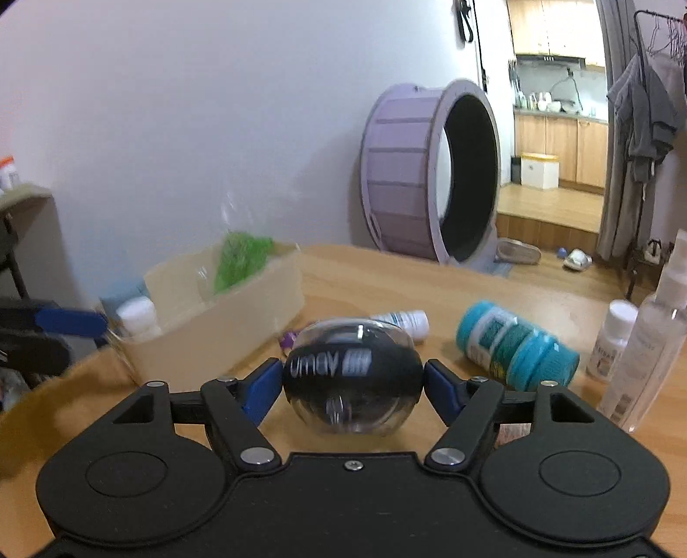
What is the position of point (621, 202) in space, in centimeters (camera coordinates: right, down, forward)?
(146.3, -41.6, 121.5)

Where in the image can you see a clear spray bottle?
[650,339]

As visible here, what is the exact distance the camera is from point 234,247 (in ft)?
1.115

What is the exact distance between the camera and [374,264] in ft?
1.448

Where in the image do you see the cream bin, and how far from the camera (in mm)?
[240,318], 256 mm

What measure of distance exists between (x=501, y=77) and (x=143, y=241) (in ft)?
10.040

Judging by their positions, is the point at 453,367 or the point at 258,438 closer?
the point at 258,438

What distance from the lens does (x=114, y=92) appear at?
562 millimetres

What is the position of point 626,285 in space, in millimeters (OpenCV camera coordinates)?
(1470, 27, 1219)

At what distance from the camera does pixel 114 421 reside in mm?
62

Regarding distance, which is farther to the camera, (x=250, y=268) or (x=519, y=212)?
(x=519, y=212)

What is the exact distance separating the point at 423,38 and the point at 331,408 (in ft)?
6.218

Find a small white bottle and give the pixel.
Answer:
(403,320)

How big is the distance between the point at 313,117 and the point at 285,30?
1.140 ft

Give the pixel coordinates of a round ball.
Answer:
(352,374)

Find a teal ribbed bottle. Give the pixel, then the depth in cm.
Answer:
(514, 344), 19.6 cm

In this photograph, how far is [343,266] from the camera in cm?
44.3

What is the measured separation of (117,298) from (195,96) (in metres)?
0.755

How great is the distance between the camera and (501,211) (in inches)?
76.77

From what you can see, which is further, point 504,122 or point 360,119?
point 504,122

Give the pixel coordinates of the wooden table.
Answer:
(388, 279)

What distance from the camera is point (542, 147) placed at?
105.70 inches

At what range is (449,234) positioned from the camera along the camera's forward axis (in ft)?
5.196
